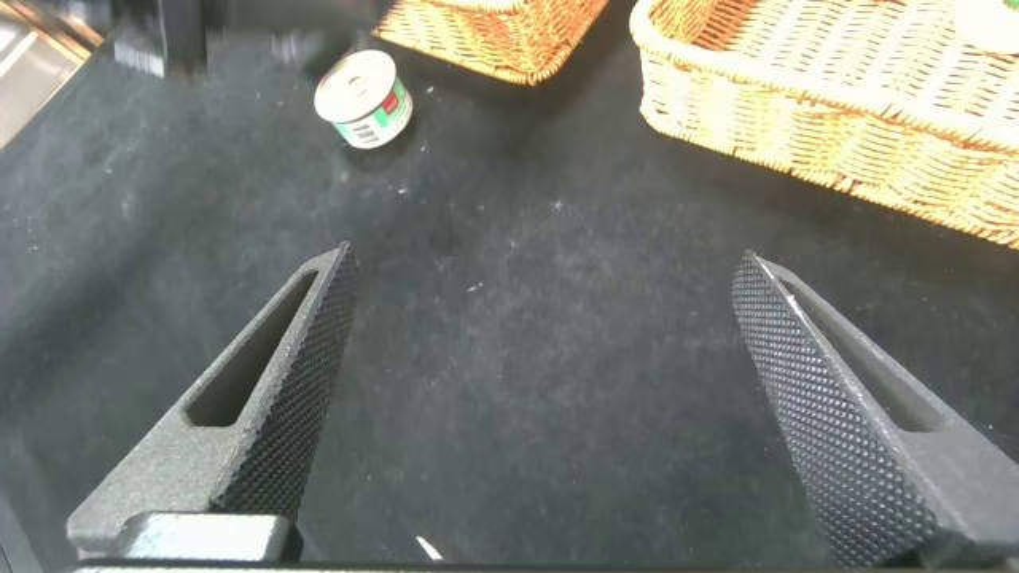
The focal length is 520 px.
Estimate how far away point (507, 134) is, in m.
0.363
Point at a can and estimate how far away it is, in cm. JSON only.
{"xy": [362, 97], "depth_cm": 37.4}
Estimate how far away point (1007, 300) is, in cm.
22.9
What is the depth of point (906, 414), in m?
0.084
